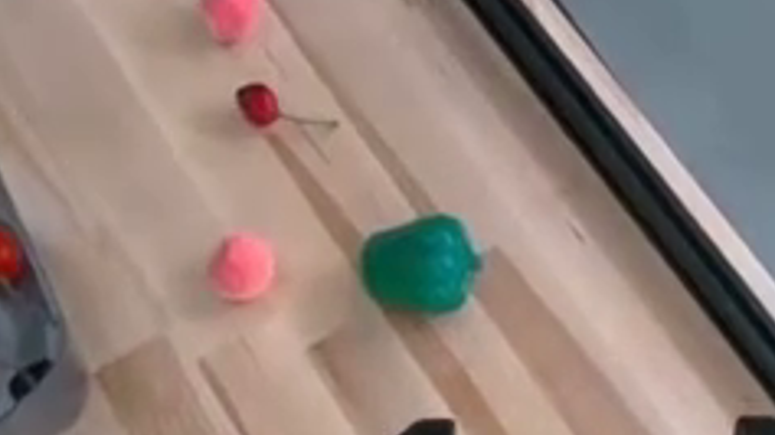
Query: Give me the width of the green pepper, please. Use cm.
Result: 5.9
